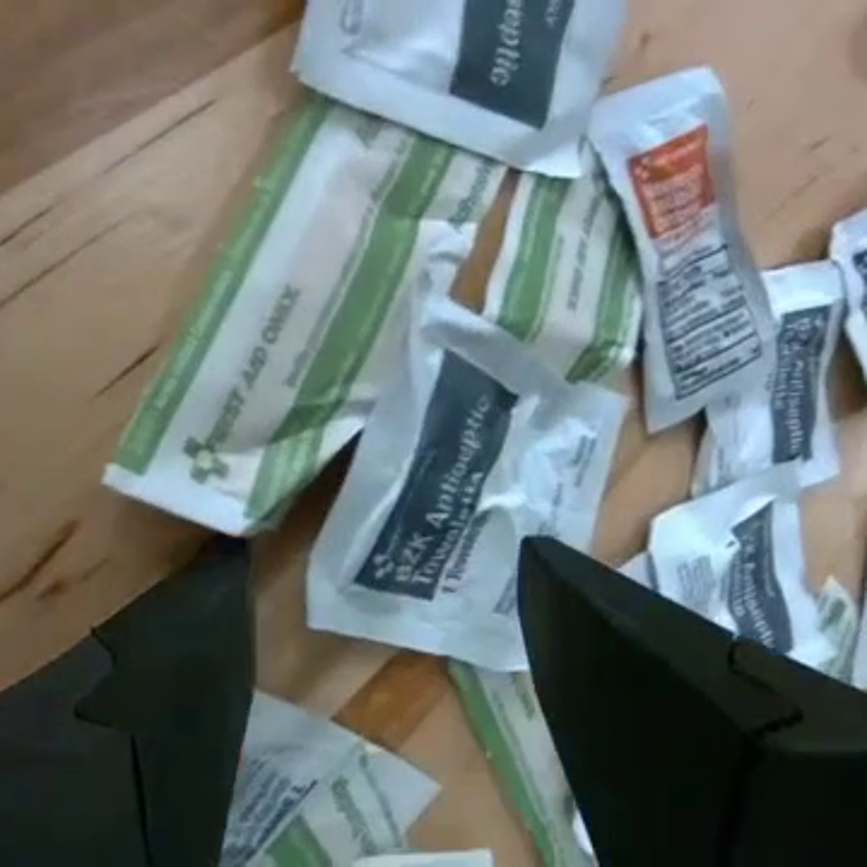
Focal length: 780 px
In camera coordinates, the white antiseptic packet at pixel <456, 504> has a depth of 12 cm.
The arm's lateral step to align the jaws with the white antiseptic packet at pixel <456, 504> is 1 cm right.
